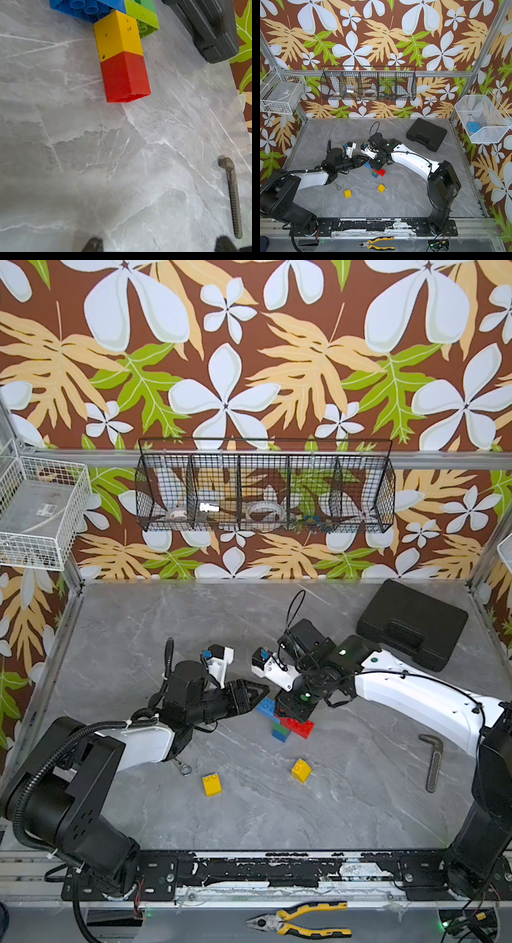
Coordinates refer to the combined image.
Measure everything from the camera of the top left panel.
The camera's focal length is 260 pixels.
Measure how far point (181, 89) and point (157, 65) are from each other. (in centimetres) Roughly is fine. about 6 cm
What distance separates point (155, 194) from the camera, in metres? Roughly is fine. about 0.28 m
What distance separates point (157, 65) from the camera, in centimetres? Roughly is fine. about 34 cm
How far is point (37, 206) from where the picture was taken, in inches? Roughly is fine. about 7 in
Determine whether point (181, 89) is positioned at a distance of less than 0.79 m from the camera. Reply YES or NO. YES
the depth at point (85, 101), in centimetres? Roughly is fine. about 23 cm
